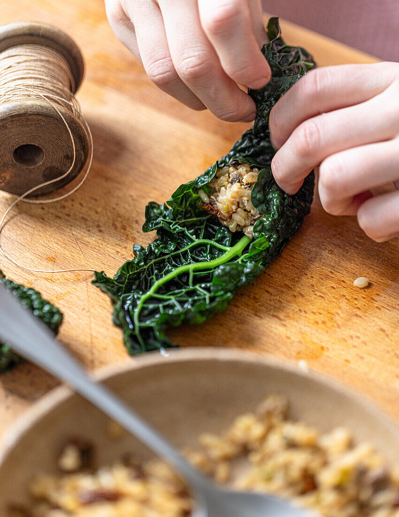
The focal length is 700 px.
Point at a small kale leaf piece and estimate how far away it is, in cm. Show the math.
Position in the image: (201, 238)
Edge pixels: (131, 351), (312, 59)
Span in pixels = sqrt((312 - 131)**2 + (351 - 59)**2) = 344 px
Physical span ~ 15.5 cm
Distance = focal length * physical span / span in pixels = 700 * 15.5 / 344 = 31.5 cm
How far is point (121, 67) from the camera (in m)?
0.41
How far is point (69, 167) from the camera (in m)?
0.34
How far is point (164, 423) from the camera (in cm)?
26.1
